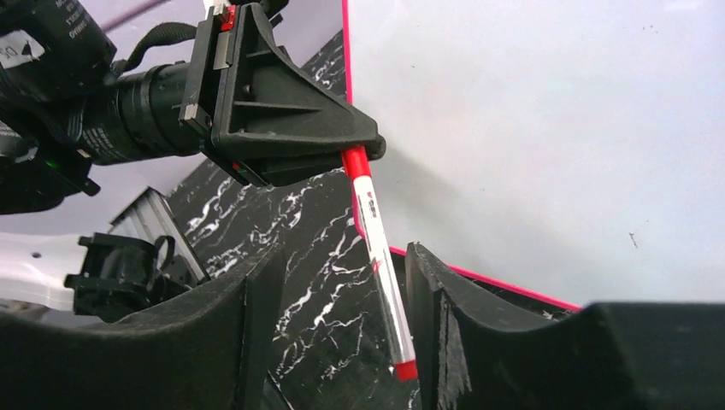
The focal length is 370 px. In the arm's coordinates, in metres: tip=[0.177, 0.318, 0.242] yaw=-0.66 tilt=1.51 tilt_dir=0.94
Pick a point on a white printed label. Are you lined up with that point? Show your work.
White printed label: pixel (21, 50)
Where the gripper would land if lowered straight down: (375, 284)
Gap right in the image ≈ -0.143 m
Gap up in the image ≈ 0.108 m
Image right, in the arm's axes = (cos(yaw), sin(yaw)) = (cos(-0.66), sin(-0.66)) = (0.790, -0.613)
Image up, in the arm's axes = (-sin(yaw), cos(yaw)) = (0.613, 0.790)
Move = gap right × image right + gap up × image up = -0.143 × (0.790, -0.613) + 0.108 × (0.613, 0.790) = (-0.047, 0.173) m
Goal = tip + move = (0.177, 0.318) + (-0.047, 0.173) = (0.130, 0.491) m
Distance to move = √((-0.047)² + 0.173²) = 0.179 m
Lined up (within 0.02 m)? 0.179 ≥ 0.02, so no
